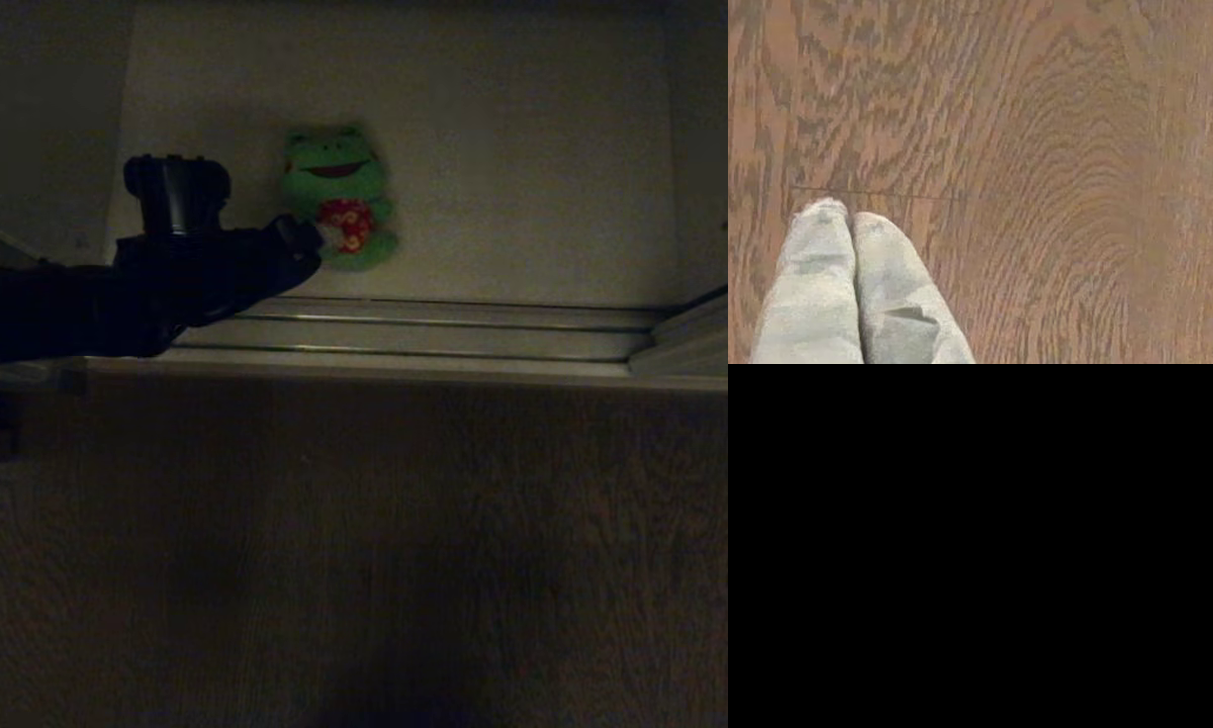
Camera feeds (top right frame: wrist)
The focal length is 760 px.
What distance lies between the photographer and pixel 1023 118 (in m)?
0.60

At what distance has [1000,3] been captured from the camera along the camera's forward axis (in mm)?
606

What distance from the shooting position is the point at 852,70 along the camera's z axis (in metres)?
0.57

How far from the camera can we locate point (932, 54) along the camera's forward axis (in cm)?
59.0

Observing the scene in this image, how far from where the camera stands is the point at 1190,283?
24.94 inches

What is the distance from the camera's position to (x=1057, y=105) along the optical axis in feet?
2.01

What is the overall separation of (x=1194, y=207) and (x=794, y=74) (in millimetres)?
319

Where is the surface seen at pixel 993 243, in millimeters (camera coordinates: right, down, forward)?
(16, 47, 594)

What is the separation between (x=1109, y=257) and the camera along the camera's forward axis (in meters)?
0.62

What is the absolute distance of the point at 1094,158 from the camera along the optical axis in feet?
2.03

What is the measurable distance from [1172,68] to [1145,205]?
104 millimetres

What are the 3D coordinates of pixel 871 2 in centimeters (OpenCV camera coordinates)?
(-7.5, -13.3, 58.0)

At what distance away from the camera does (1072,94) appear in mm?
616

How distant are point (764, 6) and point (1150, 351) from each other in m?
0.39

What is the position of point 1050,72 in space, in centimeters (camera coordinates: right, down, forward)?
(5.6, -8.0, 61.3)

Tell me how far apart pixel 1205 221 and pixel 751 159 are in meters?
0.35

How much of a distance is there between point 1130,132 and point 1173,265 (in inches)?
4.20

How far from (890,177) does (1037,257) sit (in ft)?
0.41
